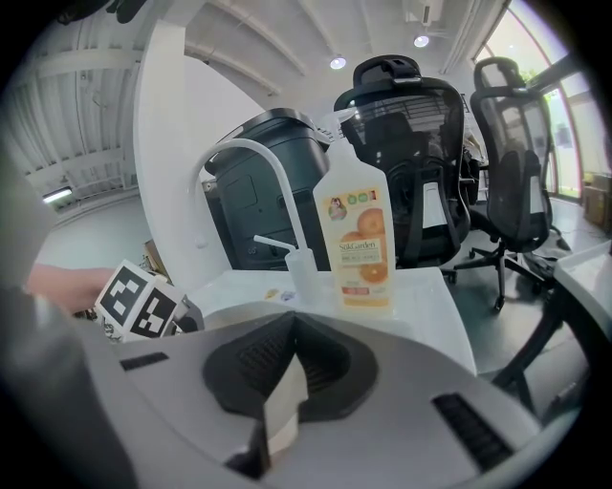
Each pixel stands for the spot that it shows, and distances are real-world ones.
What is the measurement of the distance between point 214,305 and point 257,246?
0.976 feet

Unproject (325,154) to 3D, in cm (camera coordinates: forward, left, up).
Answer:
(52.9, -10.7, 36.5)

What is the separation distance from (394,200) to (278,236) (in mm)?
486

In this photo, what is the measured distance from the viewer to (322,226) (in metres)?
0.200

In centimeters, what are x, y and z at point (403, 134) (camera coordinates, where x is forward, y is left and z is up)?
(40.2, -39.5, 41.8)

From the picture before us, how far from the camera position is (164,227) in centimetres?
41.8

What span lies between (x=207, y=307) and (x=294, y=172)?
1.786 feet

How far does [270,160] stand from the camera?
0.711ft

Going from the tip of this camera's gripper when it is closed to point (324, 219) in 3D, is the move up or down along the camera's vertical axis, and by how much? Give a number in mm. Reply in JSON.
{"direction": "up", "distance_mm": 86}

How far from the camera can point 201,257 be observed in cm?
53.5

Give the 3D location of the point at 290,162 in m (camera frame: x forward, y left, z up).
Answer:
(0.475, 0.032, 0.288)

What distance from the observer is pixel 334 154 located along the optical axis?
0.171 metres

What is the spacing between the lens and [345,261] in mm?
200

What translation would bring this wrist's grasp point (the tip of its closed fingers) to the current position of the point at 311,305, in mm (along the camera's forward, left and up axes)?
(178, -32, -74)

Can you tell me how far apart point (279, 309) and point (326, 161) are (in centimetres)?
54.5

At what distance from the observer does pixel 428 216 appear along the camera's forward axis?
0.415m

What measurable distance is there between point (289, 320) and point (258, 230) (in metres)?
0.531

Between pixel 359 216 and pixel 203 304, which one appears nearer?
pixel 359 216

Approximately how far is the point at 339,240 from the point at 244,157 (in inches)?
21.16

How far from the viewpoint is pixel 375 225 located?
16.5cm

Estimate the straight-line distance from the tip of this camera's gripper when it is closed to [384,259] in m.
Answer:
0.141

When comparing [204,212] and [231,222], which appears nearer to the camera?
[204,212]

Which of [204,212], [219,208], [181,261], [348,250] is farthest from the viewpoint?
[219,208]

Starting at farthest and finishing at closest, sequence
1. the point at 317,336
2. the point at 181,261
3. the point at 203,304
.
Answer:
the point at 181,261, the point at 203,304, the point at 317,336

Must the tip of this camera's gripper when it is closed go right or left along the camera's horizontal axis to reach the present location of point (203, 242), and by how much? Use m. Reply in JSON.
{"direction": "left", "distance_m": 0.189}

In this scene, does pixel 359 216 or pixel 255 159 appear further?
pixel 255 159

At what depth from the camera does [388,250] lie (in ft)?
0.554
